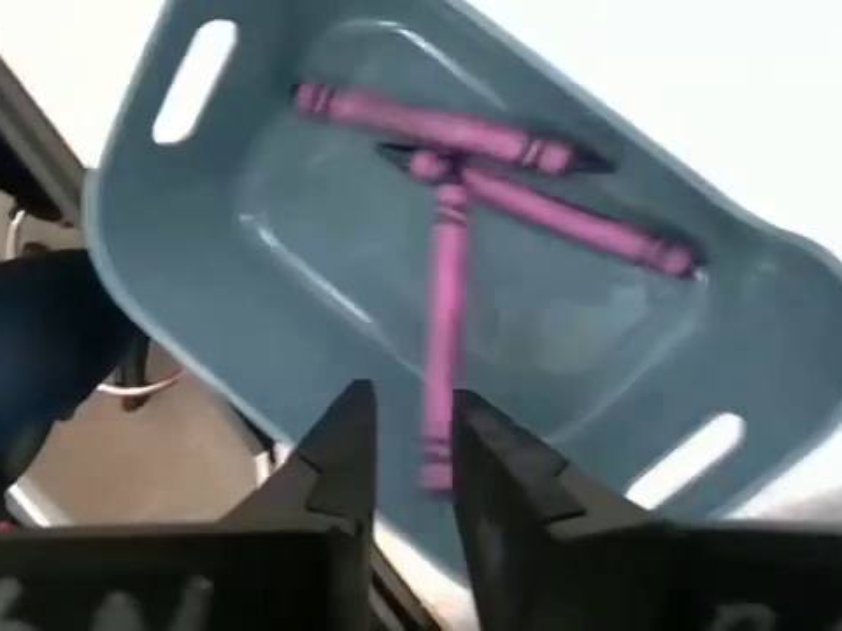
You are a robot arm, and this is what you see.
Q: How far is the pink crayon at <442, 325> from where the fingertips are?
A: 5.3 cm
